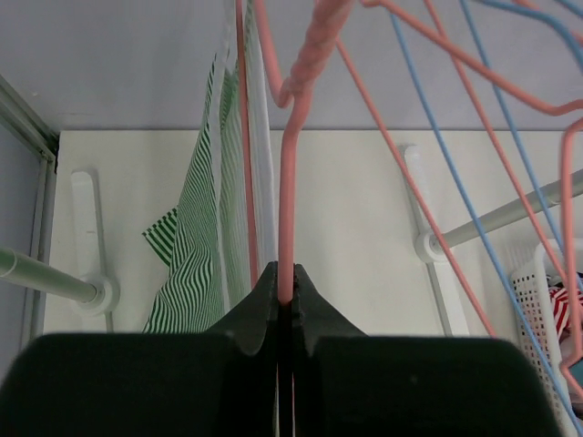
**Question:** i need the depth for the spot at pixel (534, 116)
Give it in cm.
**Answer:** About 67.6 centimeters from the camera.

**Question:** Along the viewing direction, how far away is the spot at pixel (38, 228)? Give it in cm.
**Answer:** That's 52.3 centimeters.

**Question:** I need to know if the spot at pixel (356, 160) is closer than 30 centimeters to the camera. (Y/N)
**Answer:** N

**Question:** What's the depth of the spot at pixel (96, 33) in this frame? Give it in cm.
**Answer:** 38.8 centimeters or so.

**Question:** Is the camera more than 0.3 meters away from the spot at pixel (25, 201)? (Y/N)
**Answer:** Y

